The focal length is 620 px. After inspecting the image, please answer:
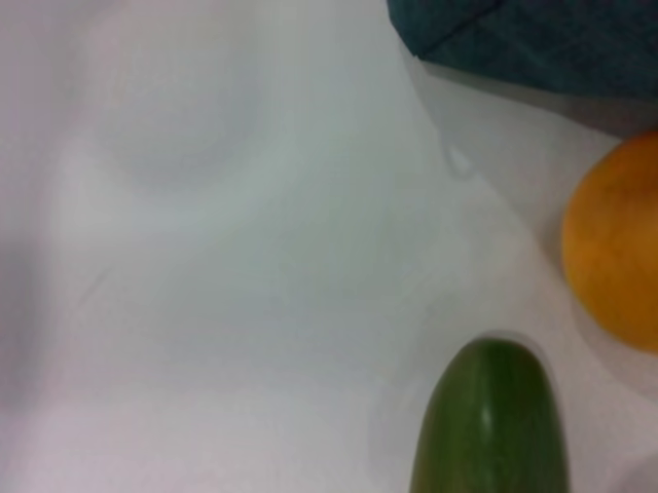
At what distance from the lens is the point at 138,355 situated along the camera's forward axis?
0.688ft

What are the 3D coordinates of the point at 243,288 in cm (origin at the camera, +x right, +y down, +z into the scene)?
(-3.1, 1.4, 21.1)

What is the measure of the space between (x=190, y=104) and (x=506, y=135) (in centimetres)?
10.9

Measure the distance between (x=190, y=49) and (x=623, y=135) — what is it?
0.151 meters

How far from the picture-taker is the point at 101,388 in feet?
0.685

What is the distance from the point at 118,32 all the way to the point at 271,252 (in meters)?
0.094

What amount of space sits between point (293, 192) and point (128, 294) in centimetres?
6.6

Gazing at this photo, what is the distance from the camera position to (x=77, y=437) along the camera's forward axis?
207 mm

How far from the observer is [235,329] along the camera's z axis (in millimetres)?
210

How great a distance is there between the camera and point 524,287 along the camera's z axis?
210mm

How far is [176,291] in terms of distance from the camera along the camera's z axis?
0.693 ft

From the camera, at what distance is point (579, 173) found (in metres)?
0.212

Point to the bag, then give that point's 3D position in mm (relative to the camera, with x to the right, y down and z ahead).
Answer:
(544, 36), at (46, -47, 138)

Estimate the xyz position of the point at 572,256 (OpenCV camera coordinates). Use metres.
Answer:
(0.070, 0.002, 0.185)

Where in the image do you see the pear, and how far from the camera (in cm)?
(617, 241), 17.0 cm

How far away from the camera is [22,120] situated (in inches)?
8.54
